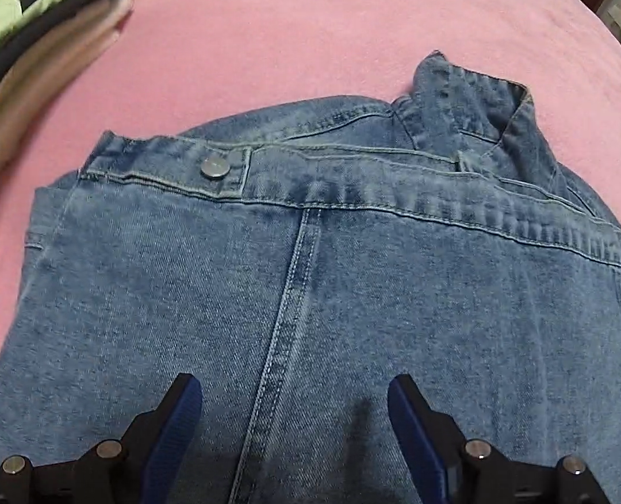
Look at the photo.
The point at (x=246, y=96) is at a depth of 27.2cm.
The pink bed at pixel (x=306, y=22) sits 33.7cm from the camera.
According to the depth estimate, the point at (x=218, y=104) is 26.5cm from the camera.
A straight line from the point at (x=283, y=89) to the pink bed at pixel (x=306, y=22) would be 13.3cm long.
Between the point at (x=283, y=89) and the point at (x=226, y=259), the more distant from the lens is the point at (x=283, y=89).
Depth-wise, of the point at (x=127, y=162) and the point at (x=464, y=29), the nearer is the point at (x=127, y=162).
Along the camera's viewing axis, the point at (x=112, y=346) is 16.4cm out.
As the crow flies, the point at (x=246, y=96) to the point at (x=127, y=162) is 11.6cm.
